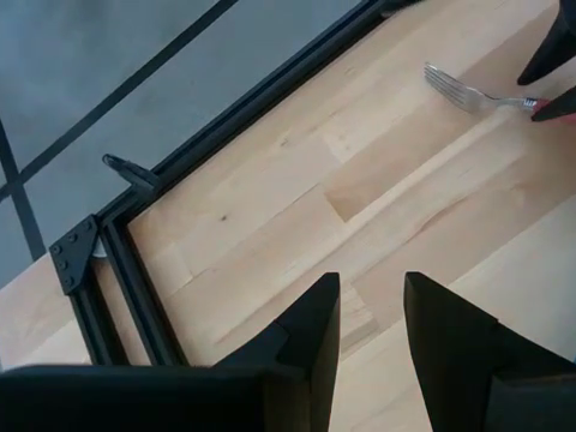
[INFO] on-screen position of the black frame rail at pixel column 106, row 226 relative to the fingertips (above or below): above
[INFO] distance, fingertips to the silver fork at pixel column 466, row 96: 28.4 cm
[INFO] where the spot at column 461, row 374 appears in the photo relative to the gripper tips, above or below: below
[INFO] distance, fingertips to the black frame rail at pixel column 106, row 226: 37.3 cm
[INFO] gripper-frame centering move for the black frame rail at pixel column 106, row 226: left: 24.4 cm, then down: 8.4 cm
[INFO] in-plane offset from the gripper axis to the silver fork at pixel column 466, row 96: right: 10.5 cm, then up: 4.1 cm
